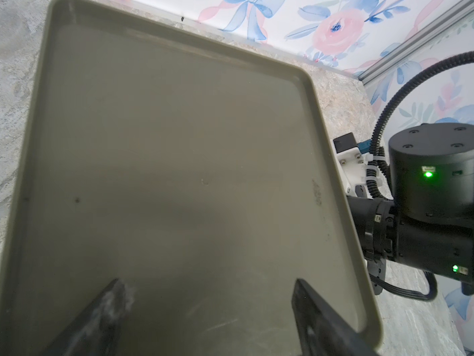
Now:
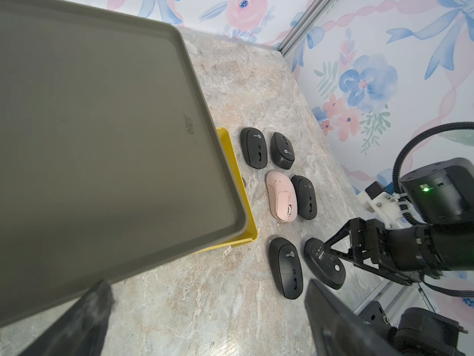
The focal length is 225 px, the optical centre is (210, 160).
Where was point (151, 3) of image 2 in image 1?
[241, 18]
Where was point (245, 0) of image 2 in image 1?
[338, 24]
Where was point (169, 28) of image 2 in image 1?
[300, 72]
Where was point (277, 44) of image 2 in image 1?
[359, 73]
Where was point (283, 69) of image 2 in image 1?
[363, 102]
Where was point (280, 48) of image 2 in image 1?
[361, 77]
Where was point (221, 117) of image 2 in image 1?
hidden
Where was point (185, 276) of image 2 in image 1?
hidden
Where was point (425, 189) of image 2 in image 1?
moved
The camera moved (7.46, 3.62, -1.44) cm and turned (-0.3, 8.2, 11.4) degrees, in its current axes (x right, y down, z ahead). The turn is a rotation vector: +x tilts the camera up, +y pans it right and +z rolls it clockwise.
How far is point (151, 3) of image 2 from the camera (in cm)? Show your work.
In image 1: (241, 18)
Lens distortion: small, but non-square pixels can throw off triangulation
Depth by eye: about 53.3 cm
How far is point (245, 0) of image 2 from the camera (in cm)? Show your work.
In image 1: (338, 24)
Lens distortion: small, but non-square pixels can throw off triangulation
Depth by eye: about 61.8 cm
